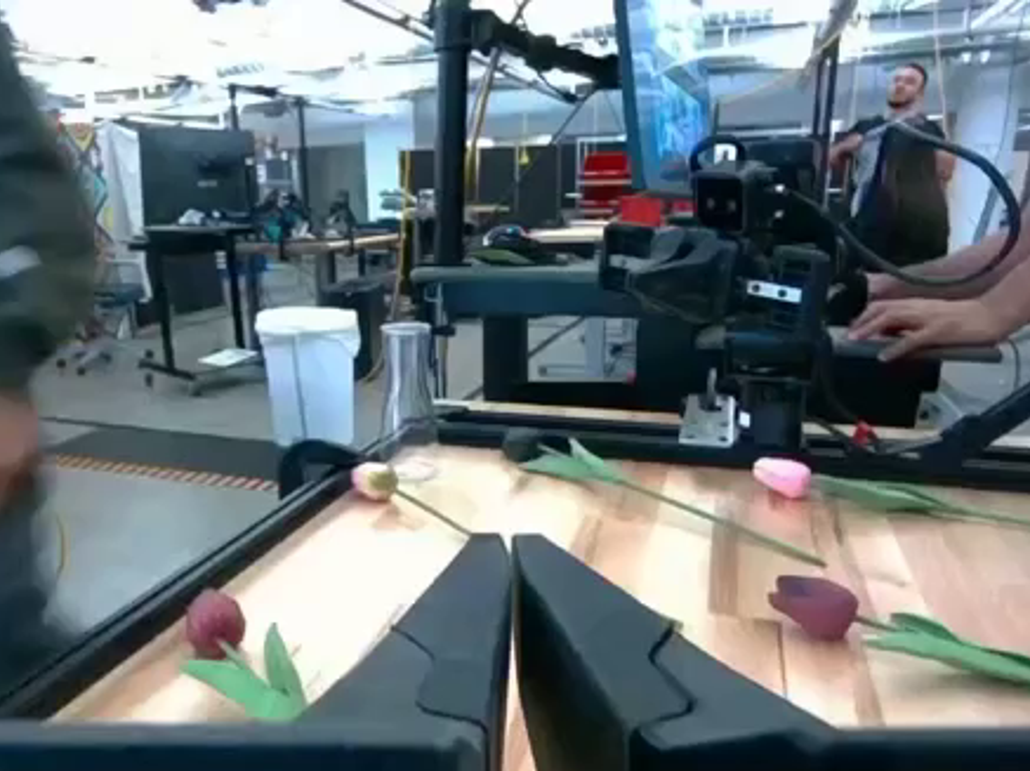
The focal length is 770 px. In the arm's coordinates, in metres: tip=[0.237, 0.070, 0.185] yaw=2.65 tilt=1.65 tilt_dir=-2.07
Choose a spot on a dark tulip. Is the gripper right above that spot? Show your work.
Dark tulip: at (814, 600)
Going straight down, the gripper lands: below the picture
Gap right in the picture ≈ 0.203 m
Gap up in the picture ≈ 0.301 m
Picture right, in the arm's axes = (cos(yaw), sin(yaw)) = (cos(2.65), sin(2.65)) = (-0.882, 0.472)
Picture up, in the arm's axes = (-sin(yaw), cos(yaw)) = (-0.472, -0.882)
Move = gap right · picture right + gap up · picture up = 0.203 · (-0.882, 0.472) + 0.301 · (-0.472, -0.882) = (-0.321, -0.170) m
Target = tip + move = (0.237, 0.070) + (-0.321, -0.170) = (-0.084, -0.100) m
Length of the move = √((-0.321)² + (-0.170)²) = 0.363 m
Lined up (within 0.02 m)? 0.363 ≥ 0.02, so no
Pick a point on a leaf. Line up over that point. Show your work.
Leaf: at (284, 680)
Going straight down, the gripper lands: below the picture
Gap right in the picture ≈ -0.100 m
Gap up in the picture ≈ 0.258 m
Picture right, in the arm's axes = (cos(yaw), sin(yaw)) = (cos(2.65), sin(2.65)) = (-0.882, 0.472)
Picture up, in the arm's axes = (-sin(yaw), cos(yaw)) = (-0.472, -0.882)
Move = gap right · picture right + gap up · picture up = -0.100 · (-0.882, 0.472) + 0.258 · (-0.472, -0.882) = (-0.034, -0.275) m
Target = tip + move = (0.237, 0.070) + (-0.034, -0.275) = (0.203, -0.205) m
Length of the move = √((-0.034)² + (-0.275)²) = 0.277 m
Lined up already (within 0.02 m)? 0.277 ≥ 0.02, so no
